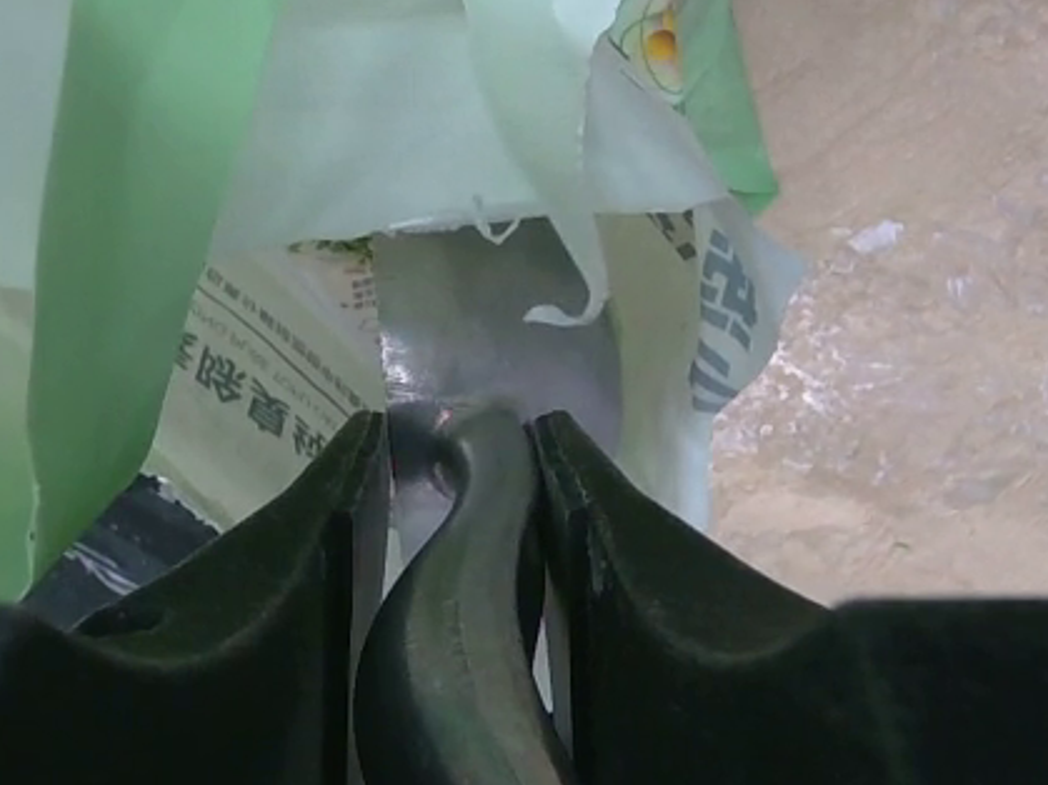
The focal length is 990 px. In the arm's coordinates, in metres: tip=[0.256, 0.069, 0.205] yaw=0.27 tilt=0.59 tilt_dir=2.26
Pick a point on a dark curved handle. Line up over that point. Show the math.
Dark curved handle: pixel (466, 658)
Going straight down, the gripper lands at: (461, 427)
Offset right in the picture ≈ 0.020 m
Offset up in the picture ≈ 0.011 m (measured parallel to the ground, though from here the point appears below the landing spot)
Picture right, in the arm's axes = (cos(yaw), sin(yaw)) = (cos(0.27), sin(0.27)) = (0.964, 0.267)
Picture up, in the arm's axes = (-sin(yaw), cos(yaw)) = (-0.267, 0.964)
Move = offset right × picture right + offset up × picture up = 0.020 × (0.964, 0.267) + 0.011 × (-0.267, 0.964) = (0.016, 0.016) m
Target = tip + move = (0.256, 0.069) + (0.016, 0.016) = (0.272, 0.085) m
Length of the move = √(0.016² + 0.016²) = 0.023 m
Lined up to begin with (within 0.02 m)? 0.023 ≥ 0.02, so no
